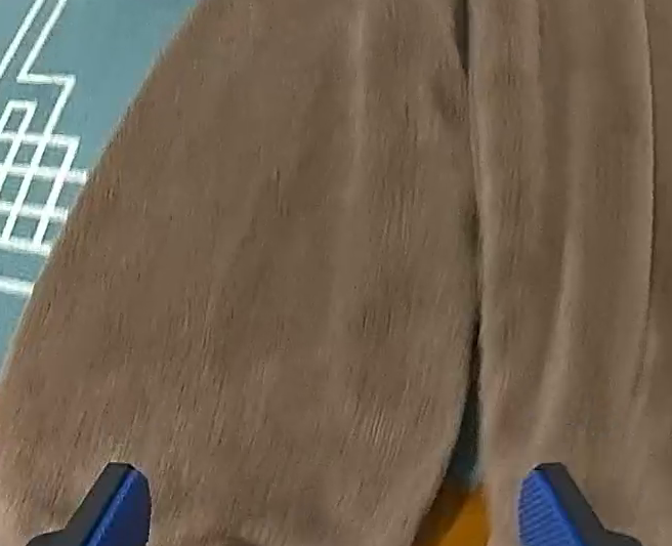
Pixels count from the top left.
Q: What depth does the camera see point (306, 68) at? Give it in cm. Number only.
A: 19.3
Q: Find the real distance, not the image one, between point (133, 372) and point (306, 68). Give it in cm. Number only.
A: 10.7
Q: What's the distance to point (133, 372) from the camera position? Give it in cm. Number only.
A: 16.3
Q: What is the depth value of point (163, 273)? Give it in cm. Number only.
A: 17.3
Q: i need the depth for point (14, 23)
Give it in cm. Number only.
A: 22.5
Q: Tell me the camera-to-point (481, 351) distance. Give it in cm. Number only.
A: 16.2
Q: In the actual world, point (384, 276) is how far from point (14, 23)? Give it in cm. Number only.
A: 19.1
